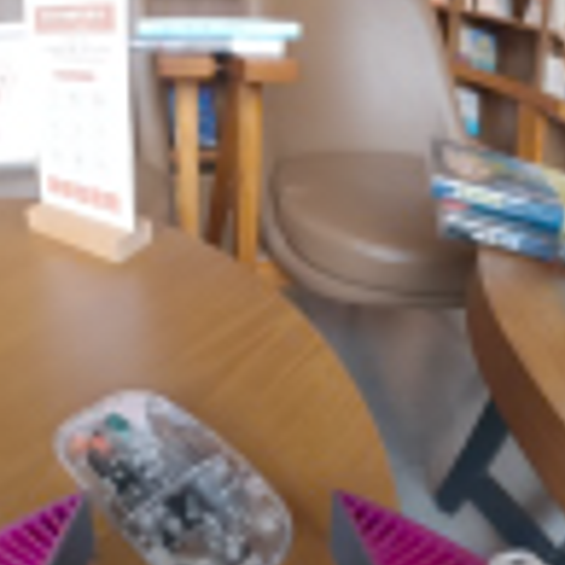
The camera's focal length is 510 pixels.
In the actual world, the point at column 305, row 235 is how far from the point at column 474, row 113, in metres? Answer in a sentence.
The vector from the point at column 305, row 235 to the point at column 474, row 113 has a length of 2.563 m.

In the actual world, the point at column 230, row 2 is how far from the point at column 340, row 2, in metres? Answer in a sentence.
The vector from the point at column 230, row 2 to the point at column 340, row 2 has a length of 1.120 m.

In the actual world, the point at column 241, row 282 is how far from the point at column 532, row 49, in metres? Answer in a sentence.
The vector from the point at column 241, row 282 to the point at column 532, row 49 has a length of 2.720 m.

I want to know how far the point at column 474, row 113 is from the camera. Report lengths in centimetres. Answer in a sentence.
The point at column 474, row 113 has a depth from the camera of 279.6 cm.

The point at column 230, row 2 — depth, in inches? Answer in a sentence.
Measured from the camera, the point at column 230, row 2 is 73.1 in away.

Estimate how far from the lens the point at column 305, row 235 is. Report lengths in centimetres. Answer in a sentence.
The point at column 305, row 235 appears at a camera distance of 70.5 cm.

